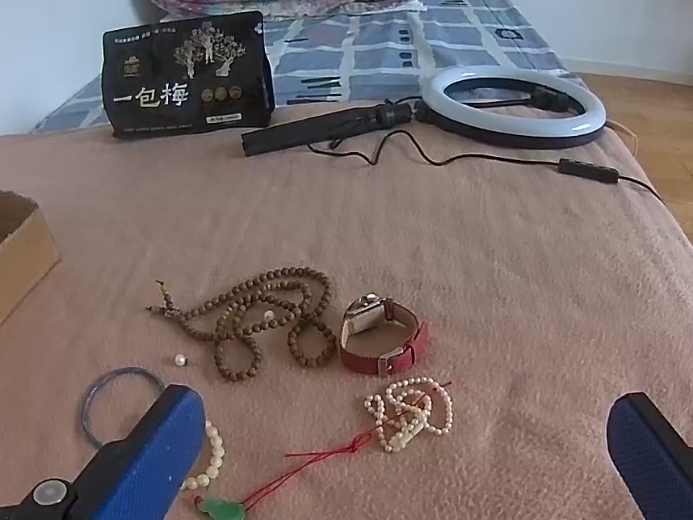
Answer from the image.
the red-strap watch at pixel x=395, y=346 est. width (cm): 6.1
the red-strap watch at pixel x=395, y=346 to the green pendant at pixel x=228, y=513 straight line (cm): 16.2
